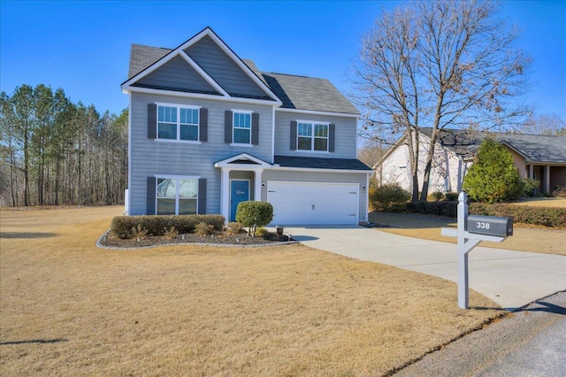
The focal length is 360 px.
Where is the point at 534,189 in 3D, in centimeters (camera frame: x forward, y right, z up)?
(2544, 1792, -9)

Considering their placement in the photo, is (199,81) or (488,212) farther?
(488,212)

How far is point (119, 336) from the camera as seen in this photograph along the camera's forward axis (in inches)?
183

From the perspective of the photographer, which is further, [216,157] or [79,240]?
[216,157]

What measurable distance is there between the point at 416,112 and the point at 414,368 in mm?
25035

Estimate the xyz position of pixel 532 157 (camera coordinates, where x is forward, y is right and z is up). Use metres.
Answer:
(27.03, 18.91, 2.38)

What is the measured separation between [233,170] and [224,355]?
1307 centimetres

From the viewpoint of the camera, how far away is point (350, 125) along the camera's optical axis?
758 inches

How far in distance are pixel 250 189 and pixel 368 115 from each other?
42.4ft

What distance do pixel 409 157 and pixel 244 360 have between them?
100ft

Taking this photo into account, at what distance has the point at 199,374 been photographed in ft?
11.8

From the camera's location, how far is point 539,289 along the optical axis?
253 inches

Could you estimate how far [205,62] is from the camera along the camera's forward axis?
1644cm

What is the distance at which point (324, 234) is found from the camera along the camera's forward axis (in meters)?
14.3

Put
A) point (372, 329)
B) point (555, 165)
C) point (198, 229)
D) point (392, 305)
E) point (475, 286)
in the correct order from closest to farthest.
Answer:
1. point (372, 329)
2. point (392, 305)
3. point (475, 286)
4. point (198, 229)
5. point (555, 165)

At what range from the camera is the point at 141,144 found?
15.0 meters

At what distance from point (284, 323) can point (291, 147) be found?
14.1 metres

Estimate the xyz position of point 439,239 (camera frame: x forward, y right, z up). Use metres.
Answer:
(13.81, 6.07, -1.97)

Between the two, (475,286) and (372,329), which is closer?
(372,329)

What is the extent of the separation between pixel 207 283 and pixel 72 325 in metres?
2.41

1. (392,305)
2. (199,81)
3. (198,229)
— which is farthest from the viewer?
(199,81)

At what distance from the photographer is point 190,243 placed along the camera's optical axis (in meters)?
11.5

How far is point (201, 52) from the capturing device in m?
16.4
